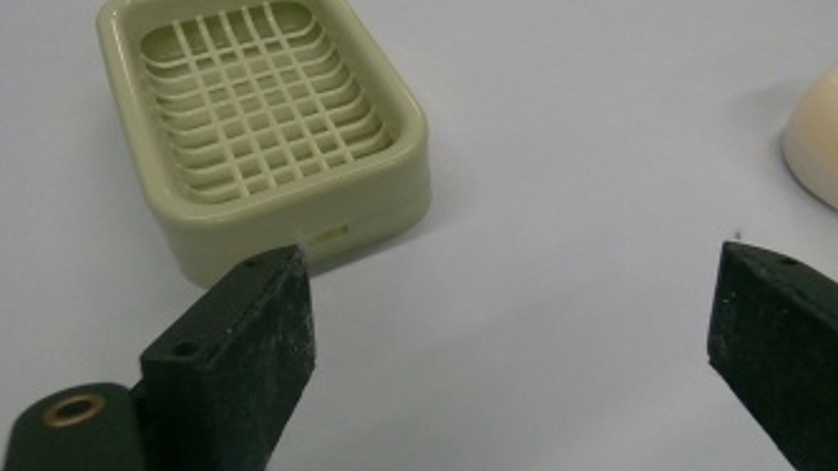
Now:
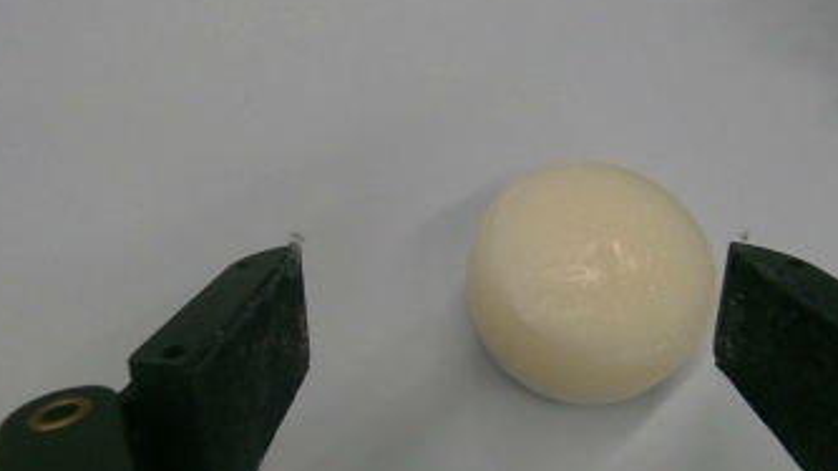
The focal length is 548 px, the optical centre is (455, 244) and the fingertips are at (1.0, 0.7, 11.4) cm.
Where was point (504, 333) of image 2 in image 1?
[836, 142]
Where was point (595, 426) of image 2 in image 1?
out of view
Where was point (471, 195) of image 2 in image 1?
[771, 86]
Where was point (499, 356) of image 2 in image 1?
[808, 176]
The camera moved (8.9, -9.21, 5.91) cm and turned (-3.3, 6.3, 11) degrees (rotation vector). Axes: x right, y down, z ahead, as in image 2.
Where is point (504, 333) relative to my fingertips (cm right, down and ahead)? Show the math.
In image 1: (836, 142)
Lens distortion: small
Corrected for the turn = (836, 142) rotated by (3.3, -6.3, -11) degrees = (731, 55)
Shift in y = 55 − 333 = -278 px
Pixels from centre = 55 − 244 = -189 px
Depth = (focal length × move down − pixels from centre × move ahead) / shift = (548 × (-9.21) − (-189) × 5.91) / (-278) = (-5047.08 − (-1116.99)) / (-278) = -3930.09 / (-278) = 14.1 cm
Right of the camera = (x − centre x) × depth / focal length = (504 − 455) × 14.1 / 548 = 1.3 cm
Down from the camera = (y − centre y) × depth / focal length = (333 − 244) × 14.1 / 548 = 2.3 cm
Offset = (right, down, depth) − fingertips = (1.3, 2.3, 14.1) − (1.0, 0.7, 11.4) = (0.3, 1.6, 2.7) cm
Would the fingertips close on that exact spot? no
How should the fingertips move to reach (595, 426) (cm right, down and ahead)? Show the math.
In image 1: out of view, so can't triangulate
Depth ≈ 15.3 cm
Right of the camera = (x − centre x) × depth / focal length = (595 − 455) × 15.3 / 548 = 3.9 cm
Down from the camera = (y − centre y) × depth / focal length = (426 − 244) × 15.3 / 548 = 5.1 cm
Offset = (right, down, depth) − fingertips = (3.9, 5.1, 15.3) − (1.0, 0.7, 11.4) = (2.9, 4.4, 3.9) cm
Would the fingertips close on that exact spot? no
